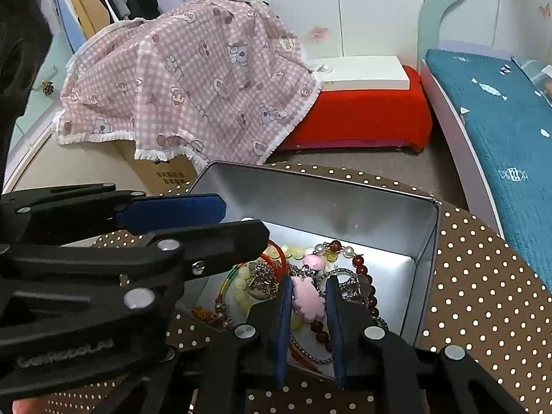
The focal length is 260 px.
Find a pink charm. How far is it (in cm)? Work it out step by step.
Position in the image: (308, 304)
Edge pixels: (307, 277), (310, 322)
Span in the image = √((310 − 307)² + (322 − 277)²) = 45 px
Real span ≈ 2.3 cm
Depth = focal length × real span / span in the image = 260 × 2.3 / 45 = 13.3 cm
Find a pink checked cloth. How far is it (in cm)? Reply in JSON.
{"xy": [209, 81], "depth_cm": 69.7}
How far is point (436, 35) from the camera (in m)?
0.907
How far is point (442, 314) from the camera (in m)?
0.147
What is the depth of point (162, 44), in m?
0.490
